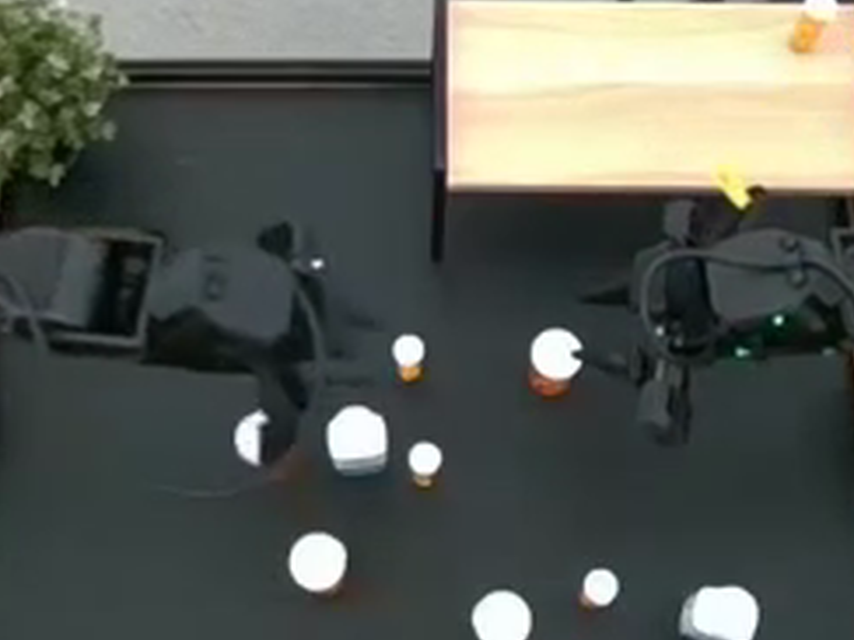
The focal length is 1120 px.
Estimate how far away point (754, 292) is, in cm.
69.8
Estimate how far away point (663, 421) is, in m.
0.773
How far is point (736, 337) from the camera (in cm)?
78.0
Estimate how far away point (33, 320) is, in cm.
68.6
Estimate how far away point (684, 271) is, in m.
0.770
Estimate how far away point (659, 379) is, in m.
0.786
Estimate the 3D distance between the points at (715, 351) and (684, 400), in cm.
4.3
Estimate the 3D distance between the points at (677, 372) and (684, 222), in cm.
11.4
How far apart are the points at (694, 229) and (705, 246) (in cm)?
2.1
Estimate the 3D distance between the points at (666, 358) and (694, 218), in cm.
10.8
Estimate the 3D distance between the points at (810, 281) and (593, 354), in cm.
20.7
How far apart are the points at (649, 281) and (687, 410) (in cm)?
10.1
